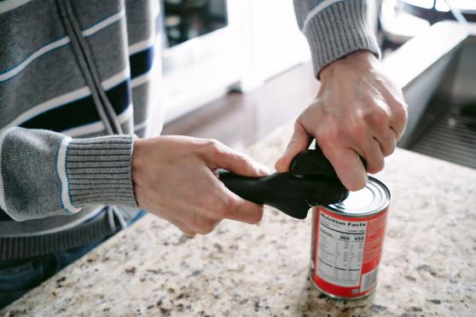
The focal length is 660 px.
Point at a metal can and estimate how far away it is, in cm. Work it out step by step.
Location: (350, 242)
Edges: (332, 296), (371, 176)
Size in the image = √((371 − 332)² + (296 − 176)²) = 126 px
True size ≈ 13.1 cm
Depth = focal length × true size ÷ size in the image = 660 × 13.1 ÷ 126 = 68.6 cm
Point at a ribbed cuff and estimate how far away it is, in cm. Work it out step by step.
Location: (100, 171)
Edges: (99, 204), (101, 137)
Size in the image = √((101 − 99)² + (204 − 137)²) = 67 px
True size ≈ 7.1 cm
Depth = focal length × true size ÷ size in the image = 660 × 7.1 ÷ 67 = 69.9 cm
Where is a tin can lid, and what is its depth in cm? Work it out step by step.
Location: (365, 199)
Edges: (332, 210), (389, 191)
Size in the image = √((389 − 332)² + (210 − 191)²) = 60 px
True size ≈ 6.2 cm
Depth = focal length × true size ÷ size in the image = 660 × 6.2 ÷ 60 = 68.2 cm
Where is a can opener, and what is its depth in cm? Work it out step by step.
Location: (292, 185)
Edges: (229, 188), (341, 183)
Size in the image = √((341 − 229)² + (188 − 183)²) = 112 px
True size ≈ 11.5 cm
Depth = focal length × true size ÷ size in the image = 660 × 11.5 ÷ 112 = 67.8 cm
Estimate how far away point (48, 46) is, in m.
0.81
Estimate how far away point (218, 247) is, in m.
0.81
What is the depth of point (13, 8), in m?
0.75
